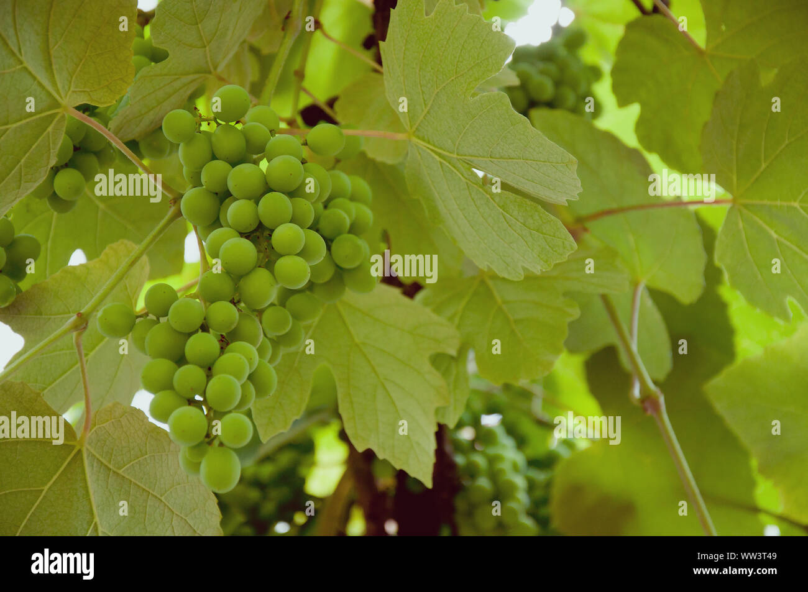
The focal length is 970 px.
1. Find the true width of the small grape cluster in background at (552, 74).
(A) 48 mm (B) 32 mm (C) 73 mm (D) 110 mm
C
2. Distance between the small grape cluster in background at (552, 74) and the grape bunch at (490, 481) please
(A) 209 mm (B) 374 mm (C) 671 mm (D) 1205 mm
B
